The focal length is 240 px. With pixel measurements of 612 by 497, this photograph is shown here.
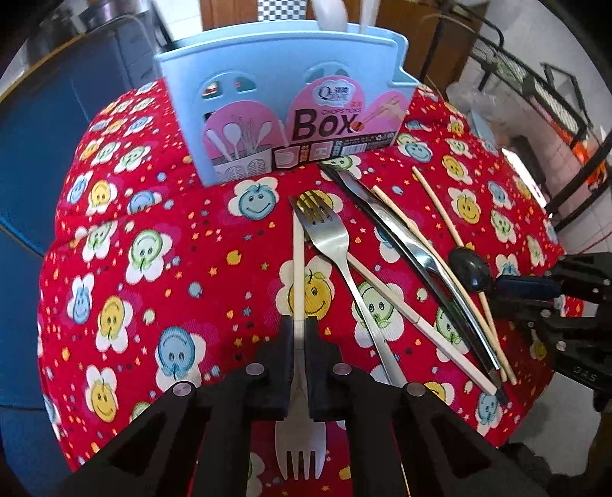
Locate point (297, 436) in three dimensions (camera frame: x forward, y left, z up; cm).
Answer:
(9.5, 0.2, -8.7)

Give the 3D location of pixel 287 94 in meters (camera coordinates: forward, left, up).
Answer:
(0.115, 0.008, 0.100)

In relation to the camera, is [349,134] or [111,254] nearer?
[111,254]

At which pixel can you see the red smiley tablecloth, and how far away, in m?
(153,267), 0.133 m

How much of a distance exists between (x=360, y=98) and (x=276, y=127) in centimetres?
6.4

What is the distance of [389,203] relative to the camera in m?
0.159

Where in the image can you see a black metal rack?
(535,87)

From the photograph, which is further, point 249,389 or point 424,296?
point 424,296

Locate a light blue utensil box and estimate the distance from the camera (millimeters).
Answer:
(283, 103), 121 millimeters

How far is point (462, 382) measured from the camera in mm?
112

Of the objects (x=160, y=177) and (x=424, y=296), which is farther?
(x=160, y=177)

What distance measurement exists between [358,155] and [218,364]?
0.617ft

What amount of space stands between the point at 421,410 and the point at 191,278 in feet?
0.439

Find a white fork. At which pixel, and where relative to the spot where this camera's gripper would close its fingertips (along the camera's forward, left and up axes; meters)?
(298, 267), offset (0.007, 0.001, 0.032)

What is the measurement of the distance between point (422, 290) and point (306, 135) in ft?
0.429

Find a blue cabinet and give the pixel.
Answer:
(46, 126)

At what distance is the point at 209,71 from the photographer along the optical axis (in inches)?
3.41

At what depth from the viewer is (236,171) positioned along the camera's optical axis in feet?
0.524

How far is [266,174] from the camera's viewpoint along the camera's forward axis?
169 mm

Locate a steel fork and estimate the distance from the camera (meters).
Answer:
[332,244], 0.139 meters

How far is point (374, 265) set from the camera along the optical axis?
142mm

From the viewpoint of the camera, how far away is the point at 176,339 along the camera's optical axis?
11.7cm

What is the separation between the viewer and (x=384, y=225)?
0.484ft
